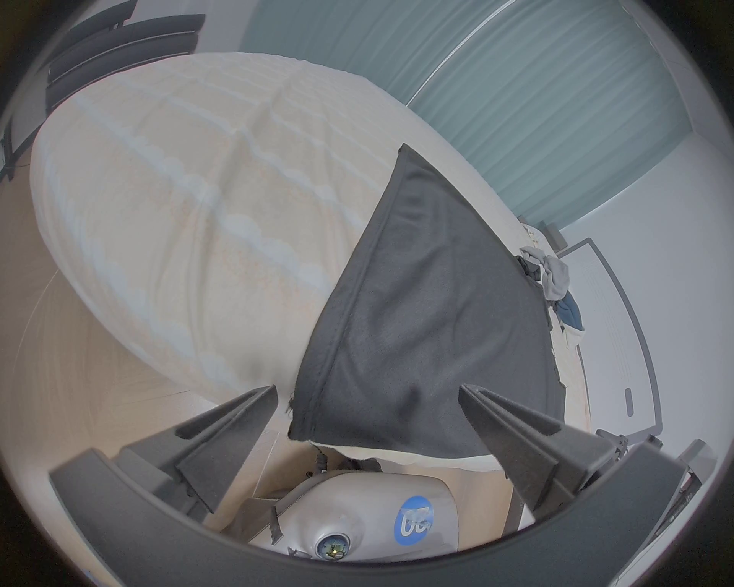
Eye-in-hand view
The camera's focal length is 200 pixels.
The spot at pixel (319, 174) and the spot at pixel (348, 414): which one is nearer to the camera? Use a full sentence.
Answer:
Depth-wise, of the spot at pixel (319, 174) and the spot at pixel (348, 414), the nearer is the spot at pixel (348, 414).
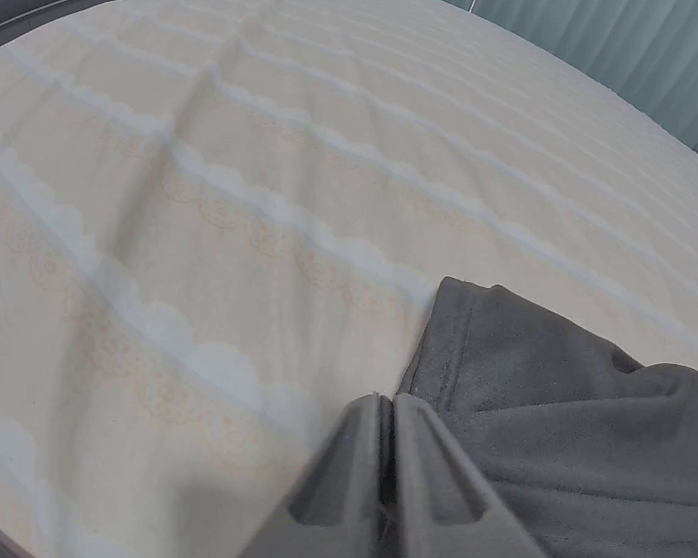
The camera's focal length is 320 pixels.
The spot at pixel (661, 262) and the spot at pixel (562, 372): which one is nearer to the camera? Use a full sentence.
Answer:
Depth-wise, of the spot at pixel (661, 262) and the spot at pixel (562, 372), the nearer is the spot at pixel (562, 372).
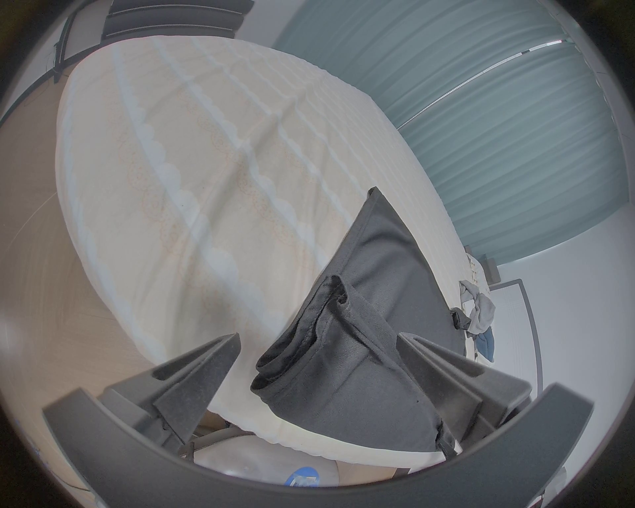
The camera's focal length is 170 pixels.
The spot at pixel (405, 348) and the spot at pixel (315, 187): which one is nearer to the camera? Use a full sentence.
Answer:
Depth-wise, of the spot at pixel (405, 348) and the spot at pixel (315, 187), the nearer is the spot at pixel (405, 348).
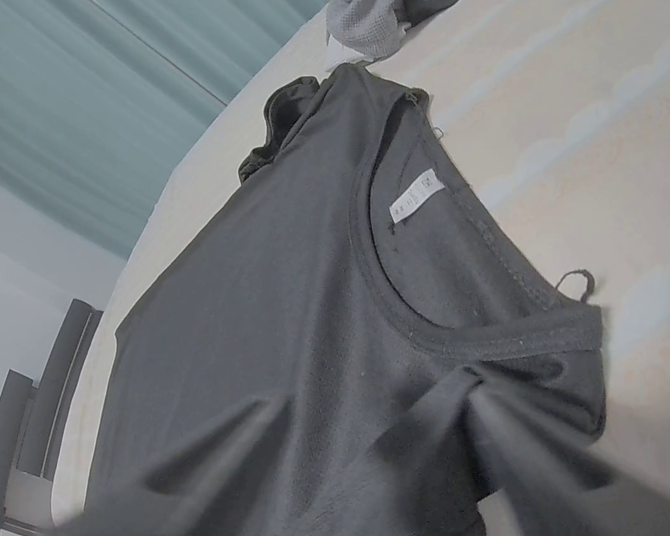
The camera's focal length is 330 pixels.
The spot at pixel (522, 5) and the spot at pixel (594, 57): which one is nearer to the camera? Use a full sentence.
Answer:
Depth-wise, of the spot at pixel (522, 5) and the spot at pixel (594, 57), the nearer is the spot at pixel (594, 57).
